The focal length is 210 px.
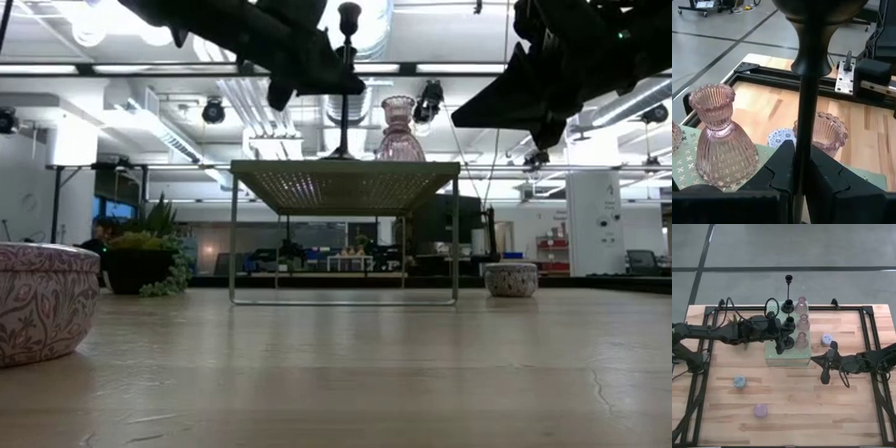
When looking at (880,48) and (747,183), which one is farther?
(880,48)

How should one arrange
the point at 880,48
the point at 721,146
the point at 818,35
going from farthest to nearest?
the point at 880,48 → the point at 721,146 → the point at 818,35

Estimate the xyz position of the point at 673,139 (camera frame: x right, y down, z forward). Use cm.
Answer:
(-13.2, 3.2, 24.3)

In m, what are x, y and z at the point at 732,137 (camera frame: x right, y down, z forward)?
(-0.053, 0.026, 0.211)

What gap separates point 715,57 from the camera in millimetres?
2467

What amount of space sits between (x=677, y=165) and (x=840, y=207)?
21.7cm

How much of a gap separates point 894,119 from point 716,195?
1.865 ft

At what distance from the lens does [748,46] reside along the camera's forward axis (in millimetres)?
2758

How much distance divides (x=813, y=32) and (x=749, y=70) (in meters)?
0.590

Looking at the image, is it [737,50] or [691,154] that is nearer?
[691,154]

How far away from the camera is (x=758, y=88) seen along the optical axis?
60.1cm

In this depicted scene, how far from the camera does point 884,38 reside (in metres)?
0.428

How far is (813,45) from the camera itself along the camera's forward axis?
6.4 cm

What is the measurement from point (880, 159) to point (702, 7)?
4.091 meters

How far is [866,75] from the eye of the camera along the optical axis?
10.54 inches

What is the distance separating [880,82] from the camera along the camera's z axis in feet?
0.877

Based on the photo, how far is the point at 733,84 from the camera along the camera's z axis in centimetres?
59.9

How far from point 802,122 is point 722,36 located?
322.6cm

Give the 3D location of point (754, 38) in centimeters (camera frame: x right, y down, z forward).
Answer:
(-42.1, -102.5, 293.0)

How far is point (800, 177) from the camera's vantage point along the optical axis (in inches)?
3.47

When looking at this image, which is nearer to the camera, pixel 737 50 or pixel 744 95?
pixel 744 95

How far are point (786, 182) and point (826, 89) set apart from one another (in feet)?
1.749

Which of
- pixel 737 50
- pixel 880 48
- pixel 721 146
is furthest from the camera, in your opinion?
pixel 737 50
